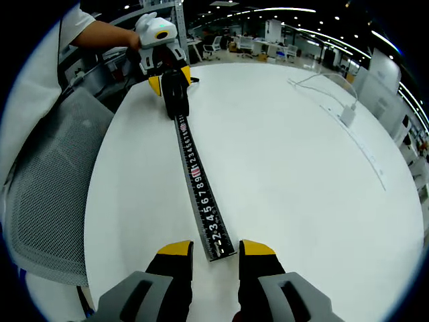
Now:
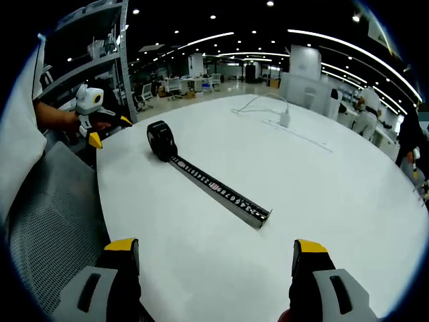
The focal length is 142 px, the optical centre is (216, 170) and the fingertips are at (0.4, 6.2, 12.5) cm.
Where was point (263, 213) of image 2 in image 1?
[226, 247]
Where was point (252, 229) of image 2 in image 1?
[204, 259]
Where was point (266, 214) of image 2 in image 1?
[229, 249]
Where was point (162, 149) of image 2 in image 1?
[171, 103]
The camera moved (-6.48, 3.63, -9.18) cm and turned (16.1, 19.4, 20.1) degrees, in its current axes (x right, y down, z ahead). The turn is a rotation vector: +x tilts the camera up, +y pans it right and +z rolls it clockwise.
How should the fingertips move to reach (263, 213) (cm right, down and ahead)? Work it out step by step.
Same point in image 1: (226, 247)
Lens distortion: noticeable, but triangulation still works here
Without the rotation = (226, 247) rotated by (-16.1, -19.4, -20.1) degrees = (215, 308)
Shift in y = 308 - 213 = 95 px
Pixels from centre = 308 - 170 = 138 px
Depth = (focal length · move down - pixels from centre · move ahead) / shift = (142 · 3.63 - 138 · (-9.18)) / 95 = (515.46 - (-1266.84)) / 95 = 1782.3 / 95 = 18.8 cm
Right of the camera ≈ 6.7 cm
Down from the camera ≈ 6.1 cm
From the fingertips = (right, down, depth) - fingertips = (6.7, 6.1, 18.8) - (0.4, 6.2, 12.5) = (6.3, -0.1, 6.3) cm
If I closed now, would that point be between the fingertips? no
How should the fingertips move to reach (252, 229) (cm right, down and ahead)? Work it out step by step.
Same point in image 1: (204, 259)
Lens distortion: noticeable, but triangulation still works here
Without the rotation = (204, 259) rotated by (-16.1, -19.4, -20.1) degrees = (195, 344)
Shift in y = 344 - 229 = 115 px
Pixels from centre = 344 - 170 = 174 px
Depth = (focal length · move down - pixels from centre · move ahead) / shift = (142 · 3.63 - 174 · (-9.18)) / 115 = (515.46 - (-1597.32)) / 115 = 2112.78 / 115 = 18.4 cm
Right of the camera ≈ 5.1 cm
Down from the camera ≈ 8.4 cm
From the fingertips = (right, down, depth) - fingertips = (5.1, 8.4, 18.4) - (0.4, 6.2, 12.5) = (4.7, 2.2, 5.9) cm
If I closed now, would that point be between the fingertips? no
